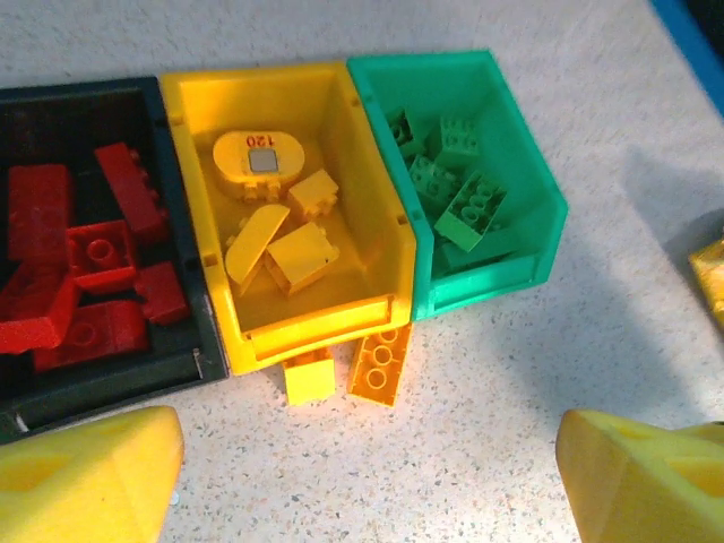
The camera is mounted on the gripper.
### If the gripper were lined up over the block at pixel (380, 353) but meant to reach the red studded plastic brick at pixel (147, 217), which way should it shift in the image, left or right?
left

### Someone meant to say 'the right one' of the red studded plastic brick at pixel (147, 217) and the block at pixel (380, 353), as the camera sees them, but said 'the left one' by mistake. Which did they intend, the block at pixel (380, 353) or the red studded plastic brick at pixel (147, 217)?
the block

